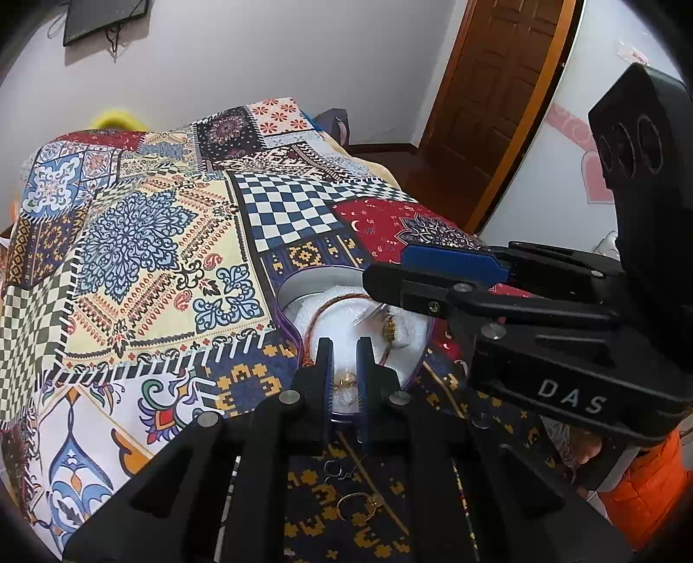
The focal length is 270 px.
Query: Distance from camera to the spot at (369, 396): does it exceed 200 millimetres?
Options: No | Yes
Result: No
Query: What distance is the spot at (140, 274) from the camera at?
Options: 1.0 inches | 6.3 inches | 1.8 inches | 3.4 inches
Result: 6.3 inches
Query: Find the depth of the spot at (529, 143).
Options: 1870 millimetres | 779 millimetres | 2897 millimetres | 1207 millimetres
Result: 779 millimetres
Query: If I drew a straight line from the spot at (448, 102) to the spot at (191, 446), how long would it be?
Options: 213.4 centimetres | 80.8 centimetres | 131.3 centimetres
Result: 213.4 centimetres
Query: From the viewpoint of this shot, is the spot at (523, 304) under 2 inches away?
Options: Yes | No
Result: No
